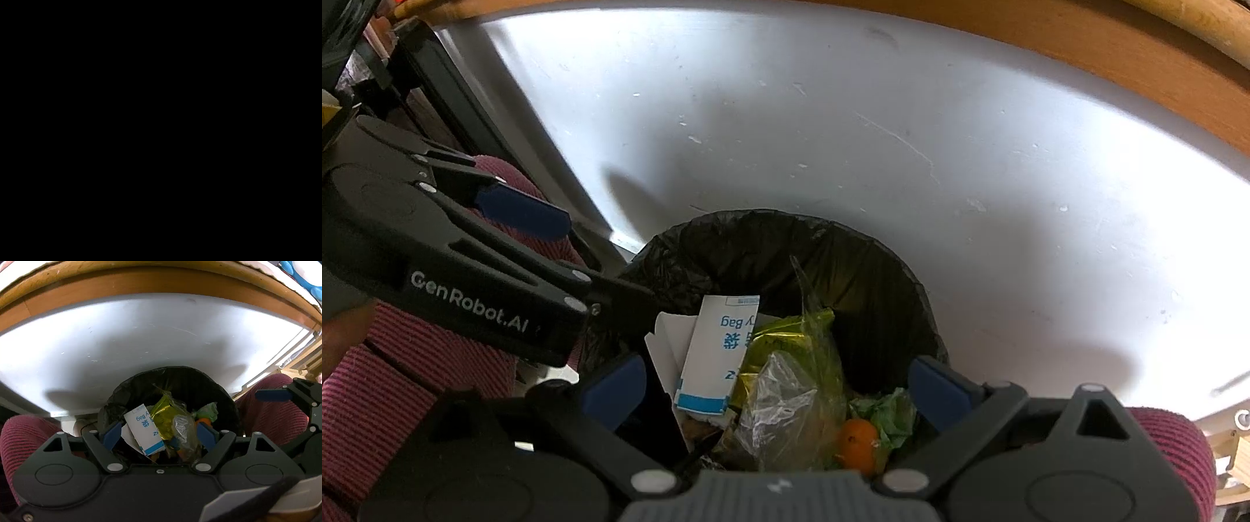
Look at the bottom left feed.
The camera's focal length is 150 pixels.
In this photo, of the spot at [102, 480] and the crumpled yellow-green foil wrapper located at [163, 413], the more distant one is the crumpled yellow-green foil wrapper located at [163, 413].
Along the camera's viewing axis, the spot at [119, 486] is 1.9 in out.
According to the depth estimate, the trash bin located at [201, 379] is 13.2 in from the camera.
